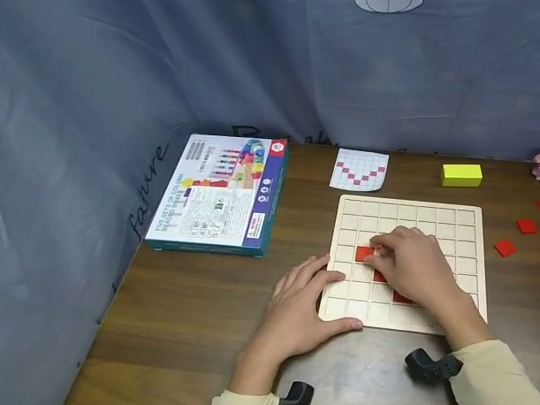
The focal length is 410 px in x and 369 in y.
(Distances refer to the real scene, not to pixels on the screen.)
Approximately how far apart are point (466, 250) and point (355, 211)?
0.586 ft

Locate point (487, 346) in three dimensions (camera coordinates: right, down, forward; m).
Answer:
(0.233, 0.174, 0.415)

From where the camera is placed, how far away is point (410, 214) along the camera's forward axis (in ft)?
2.031

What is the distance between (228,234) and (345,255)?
0.172 metres

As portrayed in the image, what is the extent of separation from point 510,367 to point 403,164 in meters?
0.395

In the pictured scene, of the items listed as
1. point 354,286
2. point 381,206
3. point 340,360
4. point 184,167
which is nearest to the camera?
point 340,360

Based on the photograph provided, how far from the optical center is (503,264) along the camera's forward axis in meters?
0.549

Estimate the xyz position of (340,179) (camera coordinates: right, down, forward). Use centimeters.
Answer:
(11.8, -4.2, 68.6)

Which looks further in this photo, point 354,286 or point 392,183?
point 392,183

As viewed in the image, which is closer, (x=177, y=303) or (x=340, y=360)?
(x=340, y=360)

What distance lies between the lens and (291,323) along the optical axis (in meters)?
0.510

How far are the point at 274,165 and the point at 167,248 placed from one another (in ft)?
0.699

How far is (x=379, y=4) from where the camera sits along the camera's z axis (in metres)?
0.451

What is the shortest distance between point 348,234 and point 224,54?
33.3cm

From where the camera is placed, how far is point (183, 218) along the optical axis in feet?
2.138

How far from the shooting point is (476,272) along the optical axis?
0.549 metres

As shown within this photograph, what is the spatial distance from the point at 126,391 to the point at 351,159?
1.600 feet

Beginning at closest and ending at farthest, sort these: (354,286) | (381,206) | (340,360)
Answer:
1. (340,360)
2. (354,286)
3. (381,206)

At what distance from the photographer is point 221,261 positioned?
0.634 meters

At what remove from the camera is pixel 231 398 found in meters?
0.472

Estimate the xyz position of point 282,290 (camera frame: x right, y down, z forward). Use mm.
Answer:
(17, 130, 562)

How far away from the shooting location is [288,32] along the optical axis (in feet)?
1.723

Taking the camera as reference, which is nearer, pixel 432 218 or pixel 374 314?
pixel 374 314
